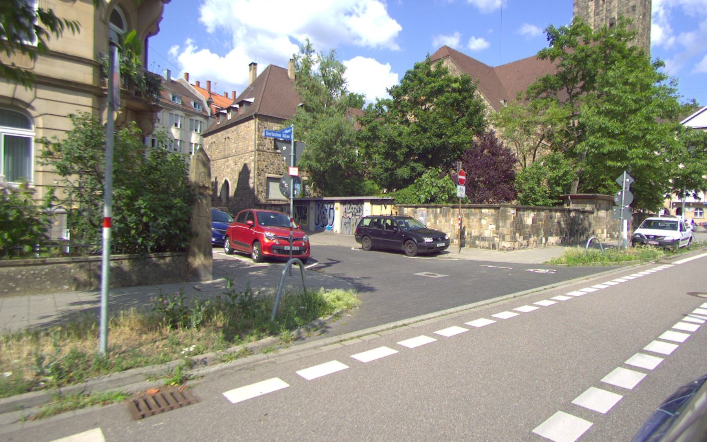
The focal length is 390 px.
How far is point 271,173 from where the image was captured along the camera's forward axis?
114 ft

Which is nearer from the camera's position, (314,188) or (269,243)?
(269,243)

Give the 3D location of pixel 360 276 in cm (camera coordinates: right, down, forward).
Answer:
(18, 133, 968)

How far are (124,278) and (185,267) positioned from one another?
1.07 meters

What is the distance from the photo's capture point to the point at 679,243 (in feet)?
55.0

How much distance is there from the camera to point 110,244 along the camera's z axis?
7145 millimetres

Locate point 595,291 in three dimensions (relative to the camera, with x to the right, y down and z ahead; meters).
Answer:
(5.00, 1.40, 8.03)

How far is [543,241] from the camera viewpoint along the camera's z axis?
1752cm

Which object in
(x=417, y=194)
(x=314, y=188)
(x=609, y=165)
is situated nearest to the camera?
(x=609, y=165)

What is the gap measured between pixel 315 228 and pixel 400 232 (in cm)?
1344

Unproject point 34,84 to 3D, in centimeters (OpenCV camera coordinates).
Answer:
(-363, -149, 444)

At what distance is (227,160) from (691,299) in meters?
37.5

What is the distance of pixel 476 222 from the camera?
17.0 m

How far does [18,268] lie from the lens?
20.6ft

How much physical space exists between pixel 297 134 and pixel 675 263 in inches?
1000

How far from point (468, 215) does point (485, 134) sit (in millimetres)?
7921

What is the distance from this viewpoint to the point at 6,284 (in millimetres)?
6138

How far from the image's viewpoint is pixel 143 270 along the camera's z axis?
24.2 ft

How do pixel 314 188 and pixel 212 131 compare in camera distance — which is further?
pixel 212 131

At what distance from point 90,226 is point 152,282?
55.9 inches

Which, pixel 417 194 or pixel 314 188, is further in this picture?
pixel 314 188

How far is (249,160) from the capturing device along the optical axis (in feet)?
114

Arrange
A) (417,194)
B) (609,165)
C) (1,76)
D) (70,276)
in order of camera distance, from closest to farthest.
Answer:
1. (1,76)
2. (70,276)
3. (609,165)
4. (417,194)
